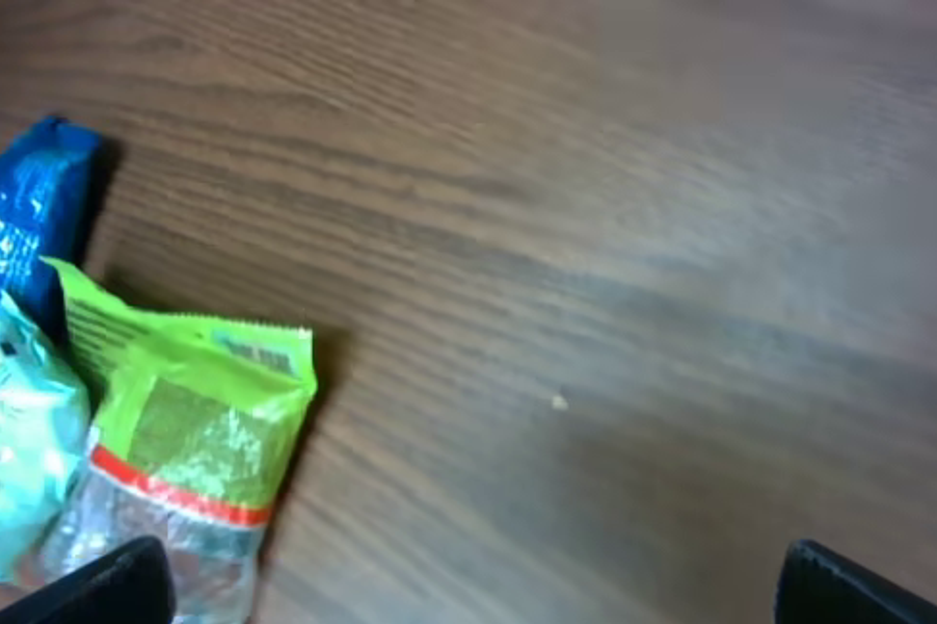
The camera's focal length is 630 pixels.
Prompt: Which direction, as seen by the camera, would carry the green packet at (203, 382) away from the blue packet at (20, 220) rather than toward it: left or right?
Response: right

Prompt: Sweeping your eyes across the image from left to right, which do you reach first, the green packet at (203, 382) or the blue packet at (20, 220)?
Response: the blue packet

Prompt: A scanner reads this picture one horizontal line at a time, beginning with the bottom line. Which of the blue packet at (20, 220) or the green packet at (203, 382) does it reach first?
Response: the green packet

